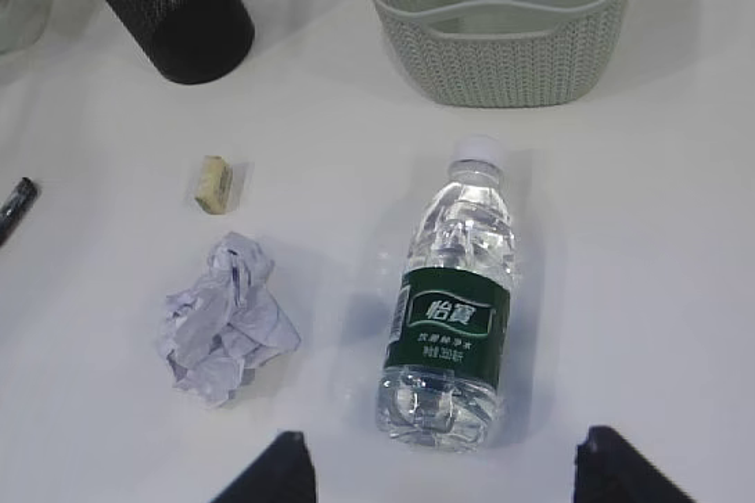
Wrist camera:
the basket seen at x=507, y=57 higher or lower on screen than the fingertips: higher
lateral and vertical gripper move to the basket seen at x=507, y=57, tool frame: right by 4.5 cm; up by 4.2 cm
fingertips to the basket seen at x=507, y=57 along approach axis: 31.2 cm
